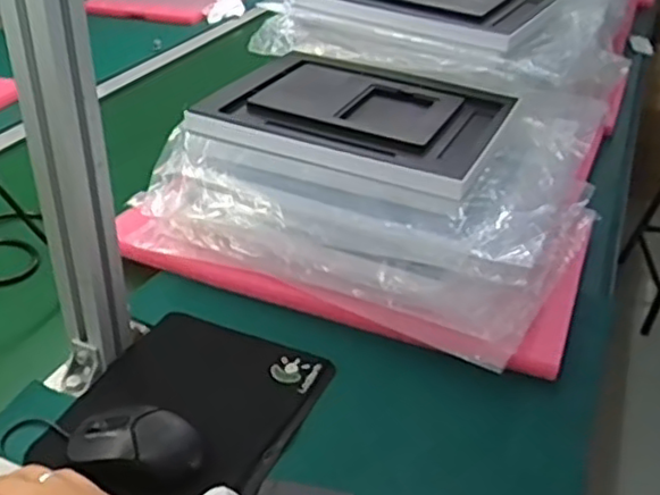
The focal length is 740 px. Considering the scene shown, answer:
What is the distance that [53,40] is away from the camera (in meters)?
0.504

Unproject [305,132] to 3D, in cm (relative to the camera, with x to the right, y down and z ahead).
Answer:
(-2.6, -11.9, 76.3)

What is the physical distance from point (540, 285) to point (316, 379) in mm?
233

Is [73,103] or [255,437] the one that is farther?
[255,437]

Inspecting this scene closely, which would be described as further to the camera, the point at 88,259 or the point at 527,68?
the point at 527,68

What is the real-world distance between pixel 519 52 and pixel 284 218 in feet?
1.298

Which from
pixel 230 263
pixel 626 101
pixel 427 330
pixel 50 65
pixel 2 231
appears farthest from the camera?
pixel 626 101

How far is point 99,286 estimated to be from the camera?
62.0 cm

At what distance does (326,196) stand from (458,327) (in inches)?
7.03

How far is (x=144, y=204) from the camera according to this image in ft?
2.567

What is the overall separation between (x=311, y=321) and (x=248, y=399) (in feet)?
0.402

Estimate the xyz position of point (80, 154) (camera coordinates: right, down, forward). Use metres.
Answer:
(-0.191, -0.071, 0.558)

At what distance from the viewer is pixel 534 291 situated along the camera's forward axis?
2.290 ft

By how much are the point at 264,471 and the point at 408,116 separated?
44.5 centimetres

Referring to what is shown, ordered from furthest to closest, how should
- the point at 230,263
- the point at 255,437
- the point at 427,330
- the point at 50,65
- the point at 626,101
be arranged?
the point at 626,101 > the point at 230,263 > the point at 427,330 > the point at 255,437 > the point at 50,65

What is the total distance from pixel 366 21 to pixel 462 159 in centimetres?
30.7

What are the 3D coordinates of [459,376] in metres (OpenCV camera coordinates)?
(0.115, 0.115, 0.660)

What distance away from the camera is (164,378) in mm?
662

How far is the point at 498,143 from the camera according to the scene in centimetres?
79.9

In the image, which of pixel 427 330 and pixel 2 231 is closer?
pixel 427 330

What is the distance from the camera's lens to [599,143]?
103.1 cm

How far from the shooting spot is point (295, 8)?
1007 millimetres

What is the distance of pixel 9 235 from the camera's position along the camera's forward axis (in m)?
0.852
